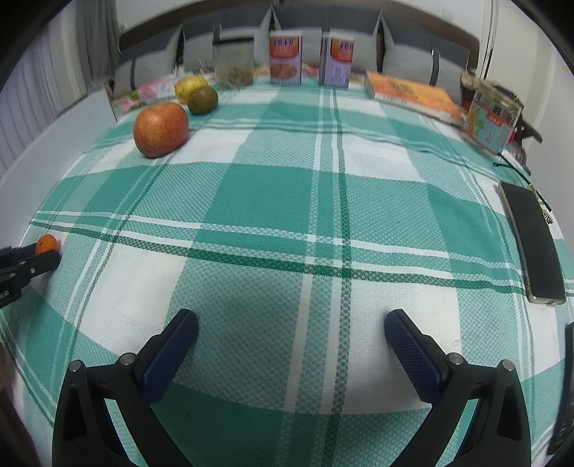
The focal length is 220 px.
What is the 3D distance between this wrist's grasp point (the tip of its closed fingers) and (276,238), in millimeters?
45

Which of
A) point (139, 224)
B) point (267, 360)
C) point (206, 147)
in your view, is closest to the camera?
point (267, 360)

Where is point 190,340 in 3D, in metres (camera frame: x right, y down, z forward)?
(-0.050, 0.047, 0.096)

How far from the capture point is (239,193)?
0.166m

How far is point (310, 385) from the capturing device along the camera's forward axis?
9.2 cm

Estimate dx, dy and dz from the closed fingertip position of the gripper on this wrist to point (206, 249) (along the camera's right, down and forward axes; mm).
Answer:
(-56, -35, 7)

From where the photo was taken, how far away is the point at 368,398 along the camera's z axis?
86 millimetres

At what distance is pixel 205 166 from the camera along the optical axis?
0.189 metres

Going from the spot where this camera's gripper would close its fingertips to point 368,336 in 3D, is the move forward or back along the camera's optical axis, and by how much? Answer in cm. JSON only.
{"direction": "back", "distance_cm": 2.4}

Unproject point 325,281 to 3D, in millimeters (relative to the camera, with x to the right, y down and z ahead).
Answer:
(20, 20, 125)

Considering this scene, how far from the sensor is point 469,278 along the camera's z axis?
12.2 centimetres

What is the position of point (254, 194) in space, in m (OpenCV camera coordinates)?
(-0.028, -0.041, 0.166)

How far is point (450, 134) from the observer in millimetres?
269

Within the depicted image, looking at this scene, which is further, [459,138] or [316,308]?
[459,138]

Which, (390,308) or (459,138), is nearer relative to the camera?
(390,308)

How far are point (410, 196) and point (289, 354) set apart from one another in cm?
15.7

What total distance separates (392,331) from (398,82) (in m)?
0.518

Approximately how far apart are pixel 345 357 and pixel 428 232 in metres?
0.112

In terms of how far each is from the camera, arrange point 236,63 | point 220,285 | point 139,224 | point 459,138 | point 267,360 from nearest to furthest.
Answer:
point 267,360 → point 220,285 → point 139,224 → point 459,138 → point 236,63

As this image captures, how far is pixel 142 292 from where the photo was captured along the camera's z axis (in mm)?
117

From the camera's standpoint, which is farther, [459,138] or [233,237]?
[459,138]

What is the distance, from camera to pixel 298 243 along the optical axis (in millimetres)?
140

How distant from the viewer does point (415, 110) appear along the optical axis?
0.307 metres

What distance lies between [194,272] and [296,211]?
0.264ft

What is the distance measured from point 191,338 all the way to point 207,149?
190 mm

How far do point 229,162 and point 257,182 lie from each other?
0.044 metres

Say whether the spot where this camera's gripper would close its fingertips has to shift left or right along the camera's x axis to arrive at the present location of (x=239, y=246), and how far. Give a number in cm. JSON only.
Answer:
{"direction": "left", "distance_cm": 3.3}
